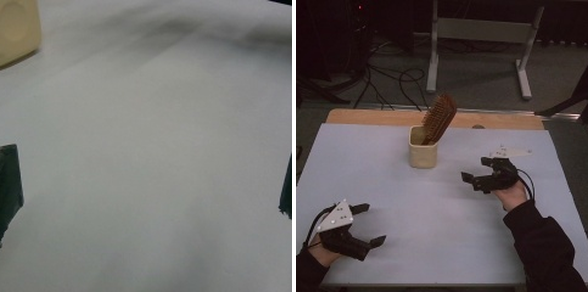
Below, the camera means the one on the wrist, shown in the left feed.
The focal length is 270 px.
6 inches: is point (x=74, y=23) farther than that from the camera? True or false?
true

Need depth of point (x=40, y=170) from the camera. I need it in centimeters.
Estimated at 17.4 centimeters.

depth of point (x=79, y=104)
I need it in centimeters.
The depth is 22.9 centimeters.

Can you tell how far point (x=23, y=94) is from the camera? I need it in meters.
The camera is 0.230 meters from point (x=23, y=94).

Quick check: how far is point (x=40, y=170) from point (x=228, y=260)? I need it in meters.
Estimated: 0.128 meters.

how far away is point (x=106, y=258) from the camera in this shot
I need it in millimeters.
I'd estimate 140 millimeters.

